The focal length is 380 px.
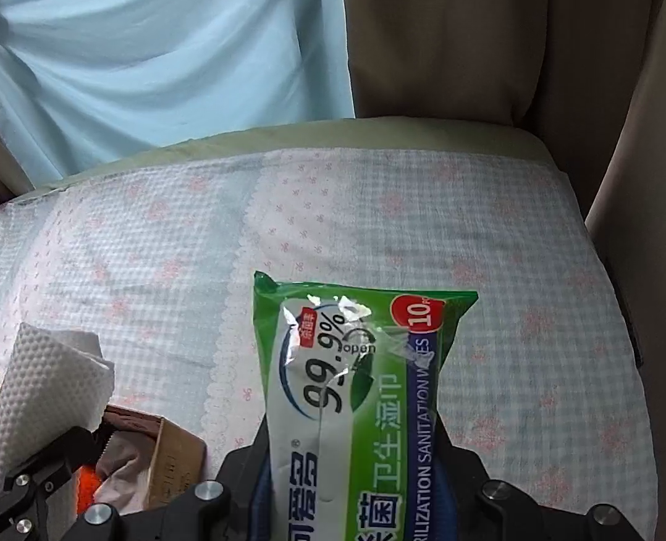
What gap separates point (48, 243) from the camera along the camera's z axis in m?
0.702

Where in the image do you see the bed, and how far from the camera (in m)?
[534,272], 0.467 m

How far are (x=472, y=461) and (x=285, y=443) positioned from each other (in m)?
0.049

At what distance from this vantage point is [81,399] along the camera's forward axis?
5.49 inches

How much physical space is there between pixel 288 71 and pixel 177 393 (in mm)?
821

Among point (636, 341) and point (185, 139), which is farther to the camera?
point (185, 139)

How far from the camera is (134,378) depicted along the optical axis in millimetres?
463

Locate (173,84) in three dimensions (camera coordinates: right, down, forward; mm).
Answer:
(-443, -534, 911)

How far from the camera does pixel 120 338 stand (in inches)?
19.94

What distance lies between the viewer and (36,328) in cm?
13.2

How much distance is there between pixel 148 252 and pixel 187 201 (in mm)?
122

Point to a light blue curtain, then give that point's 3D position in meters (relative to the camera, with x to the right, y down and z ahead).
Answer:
(163, 43), at (-0.447, -0.619, 0.805)

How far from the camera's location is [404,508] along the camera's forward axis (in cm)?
8.0

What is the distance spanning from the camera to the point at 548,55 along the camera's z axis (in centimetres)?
54.9

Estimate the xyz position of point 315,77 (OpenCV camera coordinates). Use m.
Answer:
(-0.050, -0.509, 0.905)

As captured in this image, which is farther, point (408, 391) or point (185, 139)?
point (185, 139)

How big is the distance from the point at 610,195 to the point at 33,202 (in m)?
1.461

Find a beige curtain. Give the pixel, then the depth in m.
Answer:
(441, 6), 0.527 m

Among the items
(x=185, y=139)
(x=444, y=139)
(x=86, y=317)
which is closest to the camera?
(x=86, y=317)

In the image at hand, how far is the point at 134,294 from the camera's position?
0.553 meters
